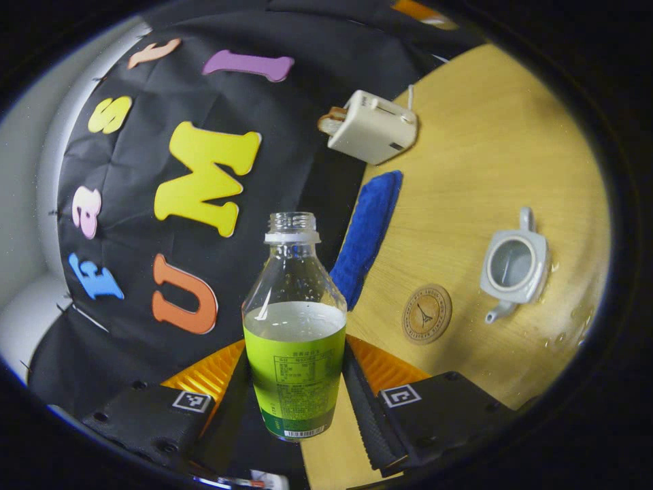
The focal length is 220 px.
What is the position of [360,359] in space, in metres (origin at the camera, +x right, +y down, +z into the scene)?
(0.020, 0.068, 0.099)

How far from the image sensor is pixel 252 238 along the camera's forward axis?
53.6 centimetres

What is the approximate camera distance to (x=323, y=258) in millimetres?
582

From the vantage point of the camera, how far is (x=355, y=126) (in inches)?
13.88

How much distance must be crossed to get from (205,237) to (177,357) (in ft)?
1.566

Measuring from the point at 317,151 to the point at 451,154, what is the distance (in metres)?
0.366

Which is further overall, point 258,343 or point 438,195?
point 438,195

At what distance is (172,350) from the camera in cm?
49.8

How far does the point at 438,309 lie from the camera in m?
0.219

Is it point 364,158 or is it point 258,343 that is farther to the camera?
point 364,158

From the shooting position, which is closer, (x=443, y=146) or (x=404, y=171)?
(x=443, y=146)

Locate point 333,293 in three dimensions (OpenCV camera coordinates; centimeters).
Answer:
(0.4, 2.7, 10.5)

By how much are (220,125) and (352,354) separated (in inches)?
25.02

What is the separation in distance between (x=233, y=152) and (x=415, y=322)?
0.574 meters

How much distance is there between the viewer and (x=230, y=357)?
96mm

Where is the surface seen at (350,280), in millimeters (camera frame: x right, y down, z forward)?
(52, 83, 451)

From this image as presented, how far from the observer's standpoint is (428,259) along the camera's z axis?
268mm

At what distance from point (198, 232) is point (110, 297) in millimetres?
463

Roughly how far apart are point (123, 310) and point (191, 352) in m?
0.296

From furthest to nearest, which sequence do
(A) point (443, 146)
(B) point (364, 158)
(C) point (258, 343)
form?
1. (B) point (364, 158)
2. (A) point (443, 146)
3. (C) point (258, 343)

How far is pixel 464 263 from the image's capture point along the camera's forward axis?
0.205m

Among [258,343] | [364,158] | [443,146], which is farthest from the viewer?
[364,158]

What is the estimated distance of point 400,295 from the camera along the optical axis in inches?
11.82
